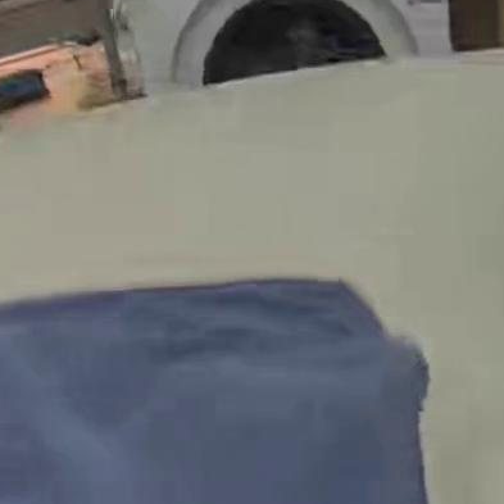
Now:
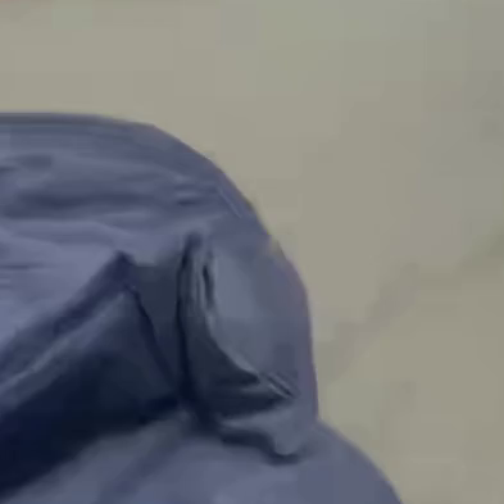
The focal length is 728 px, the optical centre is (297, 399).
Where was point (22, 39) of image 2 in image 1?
[141, 195]
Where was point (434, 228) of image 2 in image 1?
out of view
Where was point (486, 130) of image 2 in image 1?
out of view
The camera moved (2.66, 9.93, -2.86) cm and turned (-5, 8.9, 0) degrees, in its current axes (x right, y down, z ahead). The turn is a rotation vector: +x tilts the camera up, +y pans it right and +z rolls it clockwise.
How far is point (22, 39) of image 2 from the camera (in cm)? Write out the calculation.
Same point in image 1: (141, 195)
Lens distortion: too large to triangulate
Depth ≈ 56.4 cm
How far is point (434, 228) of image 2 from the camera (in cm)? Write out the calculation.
Same point in image 1: out of view, so can't triangulate
Depth ≈ 27.9 cm
